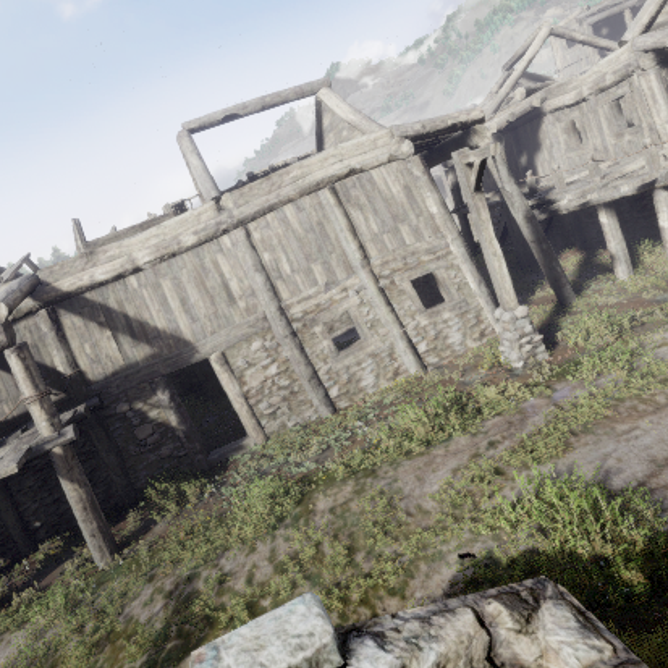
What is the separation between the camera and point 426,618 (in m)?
2.01

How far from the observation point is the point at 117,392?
11814 mm

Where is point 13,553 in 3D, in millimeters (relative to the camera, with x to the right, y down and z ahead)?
(-7266, 4929, 11710)

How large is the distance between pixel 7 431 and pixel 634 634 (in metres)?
11.9

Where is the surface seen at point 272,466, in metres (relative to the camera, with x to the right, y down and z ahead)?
(-1.36, 2.80, 11.32)

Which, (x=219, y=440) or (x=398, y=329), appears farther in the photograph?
(x=219, y=440)

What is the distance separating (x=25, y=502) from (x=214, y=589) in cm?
641

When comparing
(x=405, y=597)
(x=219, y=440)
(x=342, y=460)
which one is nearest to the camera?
(x=405, y=597)

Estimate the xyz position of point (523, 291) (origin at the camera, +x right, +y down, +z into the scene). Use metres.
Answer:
(5.81, -1.37, 16.34)

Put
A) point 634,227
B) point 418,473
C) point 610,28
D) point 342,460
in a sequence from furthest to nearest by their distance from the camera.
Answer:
point 610,28 → point 634,227 → point 342,460 → point 418,473

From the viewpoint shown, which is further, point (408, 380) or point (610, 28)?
point (610, 28)

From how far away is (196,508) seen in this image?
10774mm

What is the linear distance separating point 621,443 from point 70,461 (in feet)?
30.5

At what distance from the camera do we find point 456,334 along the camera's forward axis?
13.4 m

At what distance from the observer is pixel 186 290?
1199cm

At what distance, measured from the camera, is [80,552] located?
10.6 meters

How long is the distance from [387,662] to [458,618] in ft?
1.08

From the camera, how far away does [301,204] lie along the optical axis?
40.4ft

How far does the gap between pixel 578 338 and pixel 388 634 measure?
10766mm

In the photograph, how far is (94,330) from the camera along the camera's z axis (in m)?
11.6

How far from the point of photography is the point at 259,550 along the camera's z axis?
331 inches

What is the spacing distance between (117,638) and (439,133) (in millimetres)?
12221

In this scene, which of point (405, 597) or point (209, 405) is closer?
point (405, 597)
